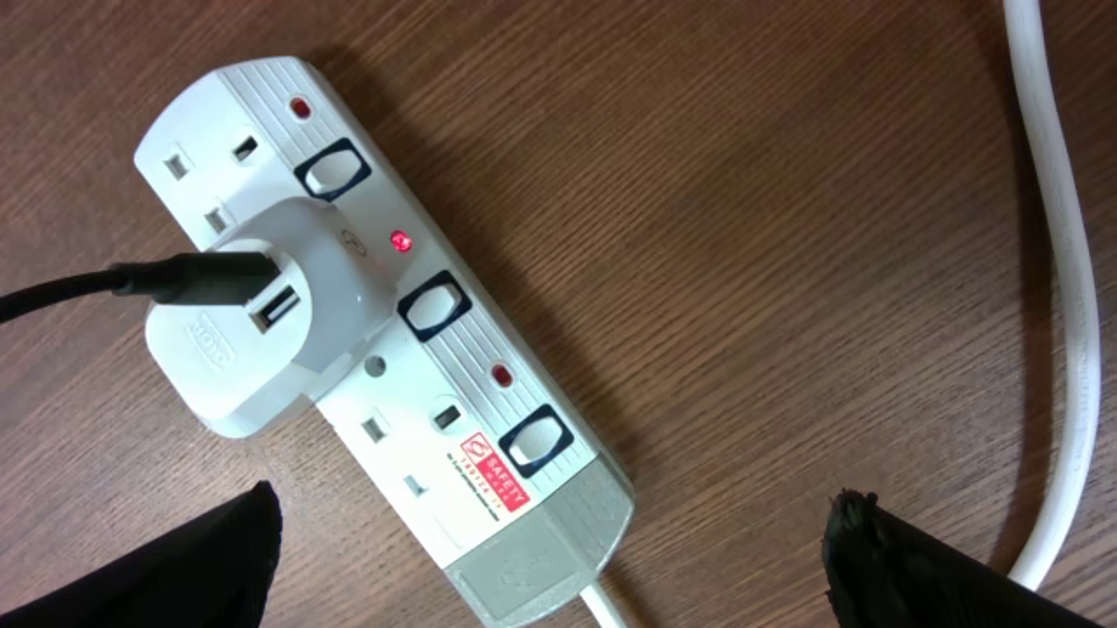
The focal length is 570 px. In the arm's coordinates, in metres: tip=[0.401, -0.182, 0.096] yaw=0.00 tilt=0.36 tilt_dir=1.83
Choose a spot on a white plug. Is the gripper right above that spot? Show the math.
White plug: at (262, 332)
Going straight down, the gripper lands at: (583, 388)
Gap right in the image: about -0.083 m
Gap up in the image: about 0.025 m
Image right, in the arm's axes = (cos(yaw), sin(yaw)) = (cos(0.00), sin(0.00)) = (1.000, 0.000)
Image up, in the arm's axes = (-sin(yaw), cos(yaw)) = (0.000, 1.000)
Move = gap right * image right + gap up * image up = -0.083 * (1.000, 0.000) + 0.025 * (0.000, 1.000) = (-0.083, 0.025) m
New position = tip + move = (0.401, -0.182) + (-0.083, 0.025) = (0.318, -0.157) m
Distance to move = sqrt((-0.083)^2 + 0.025^2) = 0.087 m
Lined up (within 0.02 m)? 0.087 >= 0.02, so no
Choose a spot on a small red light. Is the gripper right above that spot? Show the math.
Small red light: at (402, 243)
Going straight down, the gripper lands at: (583, 388)
Gap right in the image: about -0.058 m
Gap up in the image: about 0.050 m
Image right, in the arm's axes = (cos(yaw), sin(yaw)) = (cos(0.00), sin(0.00)) = (1.000, 0.000)
Image up, in the arm's axes = (-sin(yaw), cos(yaw)) = (0.000, 1.000)
Move = gap right * image right + gap up * image up = -0.058 * (1.000, 0.000) + 0.050 * (0.000, 1.000) = (-0.058, 0.050) m
New position = tip + move = (0.401, -0.182) + (-0.058, 0.050) = (0.343, -0.132) m
Distance to move = sqrt((-0.058)^2 + 0.050^2) = 0.077 m
Lined up (within 0.02 m)? 0.077 >= 0.02, so no
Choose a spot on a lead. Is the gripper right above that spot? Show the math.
Lead: at (1074, 262)
Going straight down, the gripper lands at: (583, 388)
Gap right in the image: about 0.150 m
Gap up in the image: about 0.046 m
Image right, in the arm's axes = (cos(yaw), sin(yaw)) = (cos(0.00), sin(0.00)) = (1.000, 0.000)
Image up, in the arm's axes = (-sin(yaw), cos(yaw)) = (0.000, 1.000)
Move = gap right * image right + gap up * image up = 0.150 * (1.000, 0.000) + 0.046 * (0.000, 1.000) = (0.150, 0.046) m
New position = tip + move = (0.401, -0.182) + (0.150, 0.046) = (0.551, -0.136) m
Distance to move = sqrt(0.150^2 + 0.046^2) = 0.157 m
Lined up (within 0.02 m)? 0.157 >= 0.02, so no
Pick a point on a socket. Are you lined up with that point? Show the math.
Socket: at (437, 377)
Going straight down, the gripper lands at: (583, 388)
Gap right in the image: about -0.045 m
Gap up in the image: about 0.007 m
Image right, in the arm's axes = (cos(yaw), sin(yaw)) = (cos(0.00), sin(0.00)) = (1.000, 0.000)
Image up, in the arm's axes = (-sin(yaw), cos(yaw)) = (0.000, 1.000)
Move = gap right * image right + gap up * image up = -0.045 * (1.000, 0.000) + 0.007 * (0.000, 1.000) = (-0.045, 0.007) m
New position = tip + move = (0.401, -0.182) + (-0.045, 0.007) = (0.356, -0.175) m
Distance to move = sqrt((-0.045)^2 + 0.007^2) = 0.046 m
Lined up (within 0.02 m)? 0.046 >= 0.02, so no
